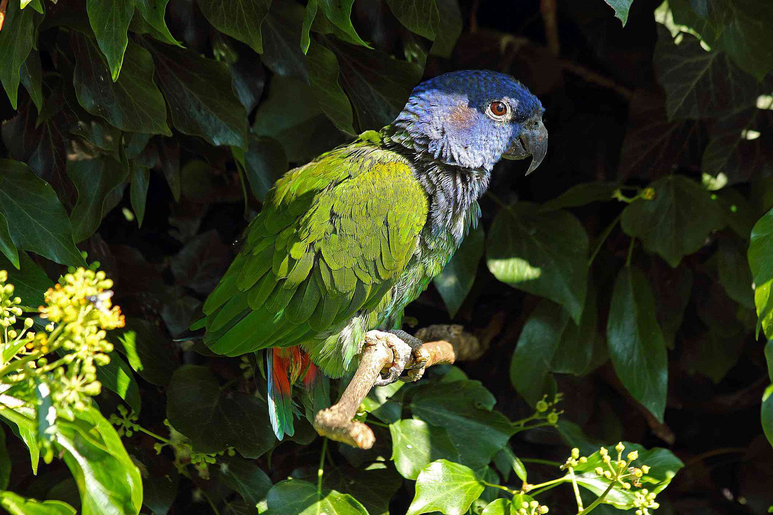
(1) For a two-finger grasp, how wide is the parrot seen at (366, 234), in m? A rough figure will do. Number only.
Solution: 0.10
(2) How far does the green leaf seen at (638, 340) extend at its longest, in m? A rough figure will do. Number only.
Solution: 0.10
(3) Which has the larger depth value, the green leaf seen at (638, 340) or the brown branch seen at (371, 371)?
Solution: green leaf
